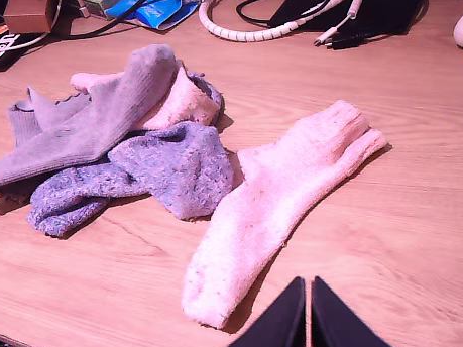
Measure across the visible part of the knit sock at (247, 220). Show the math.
Physical span ≈ 20.7 cm
Edge pixels: (184, 291), (350, 105)
Span in the image = √((350 - 184)² + (291 - 105)²) = 249 px
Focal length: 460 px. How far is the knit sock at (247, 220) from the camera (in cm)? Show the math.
Depth = focal length × physical span / span in the image = 460 × 20.7 / 249 = 38.2 cm
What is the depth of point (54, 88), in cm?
58.3
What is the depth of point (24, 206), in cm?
44.0
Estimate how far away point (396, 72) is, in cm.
48.0
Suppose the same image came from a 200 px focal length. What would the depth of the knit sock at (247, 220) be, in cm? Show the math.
Depth = focal length × physical span / span in the image = 200 × 20.7 / 249 = 16.6 cm
